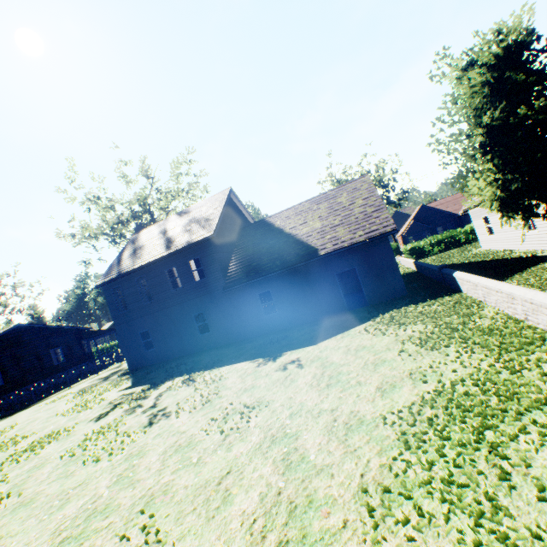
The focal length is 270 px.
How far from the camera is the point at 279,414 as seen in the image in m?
6.27

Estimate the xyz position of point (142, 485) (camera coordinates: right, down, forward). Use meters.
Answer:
(-2.56, 4.13, 5.34)

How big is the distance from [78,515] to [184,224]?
1852 centimetres

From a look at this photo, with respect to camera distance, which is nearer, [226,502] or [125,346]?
[226,502]

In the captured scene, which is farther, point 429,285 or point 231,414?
point 429,285

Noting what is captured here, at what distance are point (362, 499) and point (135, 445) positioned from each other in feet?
20.8

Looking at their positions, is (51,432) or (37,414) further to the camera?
(37,414)

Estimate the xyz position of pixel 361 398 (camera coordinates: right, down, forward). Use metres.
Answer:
(1.85, 2.64, 5.78)

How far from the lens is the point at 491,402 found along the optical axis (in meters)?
4.37

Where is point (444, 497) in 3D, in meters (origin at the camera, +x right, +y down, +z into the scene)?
(1.91, 2.50, 3.05)

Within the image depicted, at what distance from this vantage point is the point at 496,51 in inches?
282

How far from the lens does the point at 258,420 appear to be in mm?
6312

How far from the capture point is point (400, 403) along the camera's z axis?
16.8 feet

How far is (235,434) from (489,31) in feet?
36.7

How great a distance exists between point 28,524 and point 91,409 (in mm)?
8391

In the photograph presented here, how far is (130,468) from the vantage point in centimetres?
611

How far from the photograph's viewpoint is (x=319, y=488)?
3820mm

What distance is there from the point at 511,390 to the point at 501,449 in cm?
146

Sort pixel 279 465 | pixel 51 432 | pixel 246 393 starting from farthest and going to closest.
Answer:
pixel 51 432
pixel 246 393
pixel 279 465

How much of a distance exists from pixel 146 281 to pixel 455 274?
18602 mm

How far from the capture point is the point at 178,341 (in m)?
19.2

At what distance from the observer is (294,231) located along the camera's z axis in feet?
59.8

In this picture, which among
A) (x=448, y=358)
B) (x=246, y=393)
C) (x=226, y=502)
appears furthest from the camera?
(x=246, y=393)
